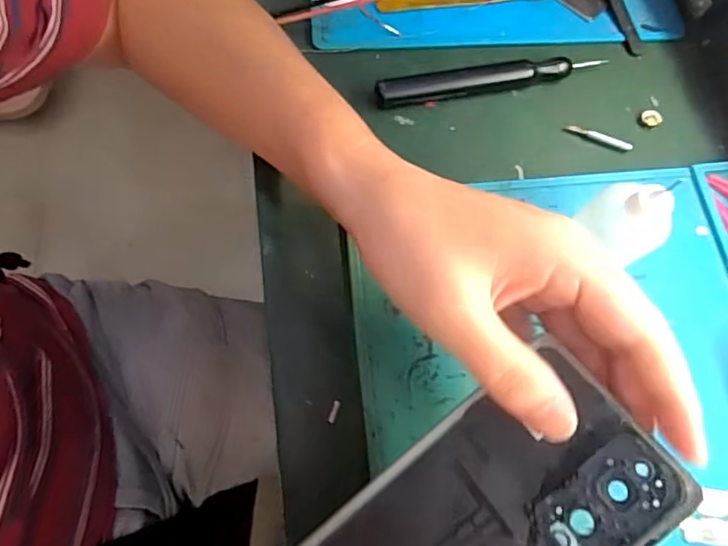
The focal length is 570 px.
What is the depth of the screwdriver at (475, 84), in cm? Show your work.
Edges: (375, 97), (606, 61)
Actual span across the line of sight ≈ 14.6 cm
Span in pixels = √((606 - 375)² + (97 - 61)²) = 234 px
Distance = focal length × actual span / span in pixels = 570 × 14.6 / 234 = 35.6 cm
